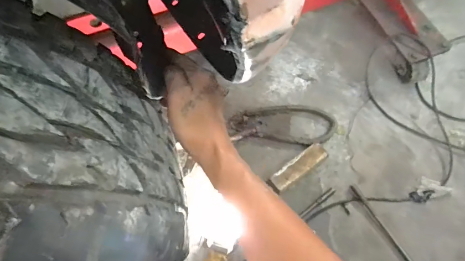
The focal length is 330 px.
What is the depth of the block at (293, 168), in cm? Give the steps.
Edges: (271, 187), (324, 148)
Real size ≈ 15.4 cm
Size in pixels = √((324 - 271)² + (187 - 148)²) = 66 px
Distance = focal length × real size / size in pixels = 330 × 15.4 / 66 = 77.0 cm
